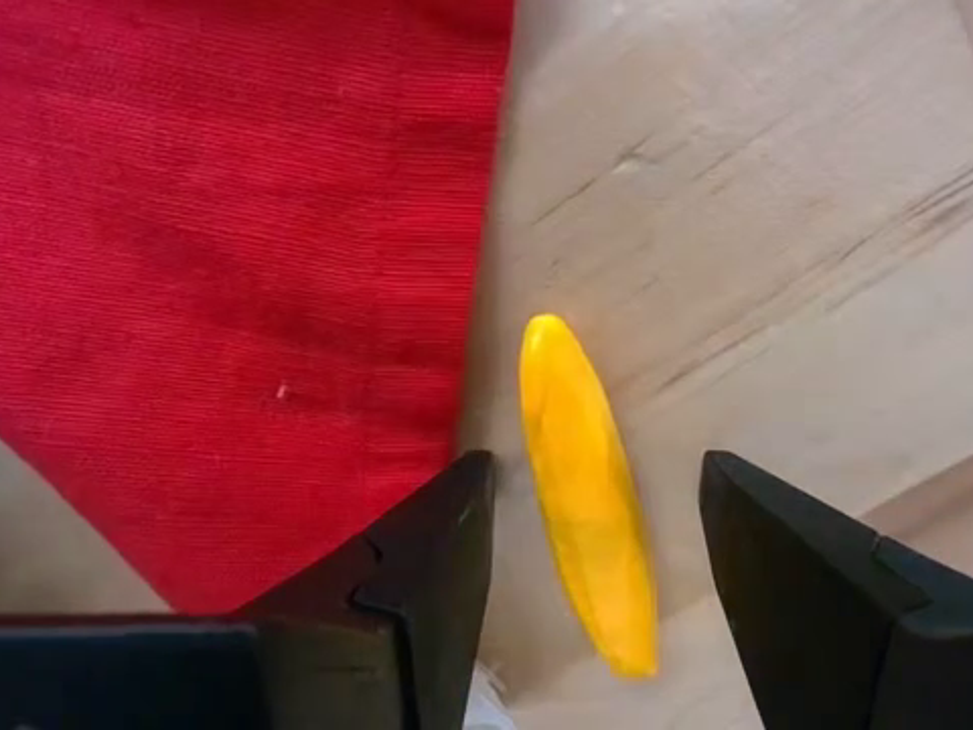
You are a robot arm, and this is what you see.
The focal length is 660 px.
How broad is the yellow banana near [570, 428]? [mm]
15 mm

Say the depth of the red cloth near [195, 165]. [mm]
87 mm

